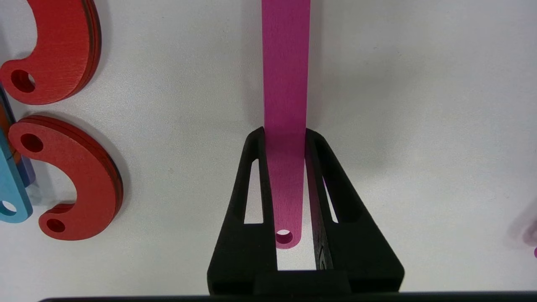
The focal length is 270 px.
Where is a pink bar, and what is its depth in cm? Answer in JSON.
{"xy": [285, 75], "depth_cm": 10.2}
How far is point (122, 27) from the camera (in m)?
0.111
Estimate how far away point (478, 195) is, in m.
0.140
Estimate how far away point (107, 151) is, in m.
0.136
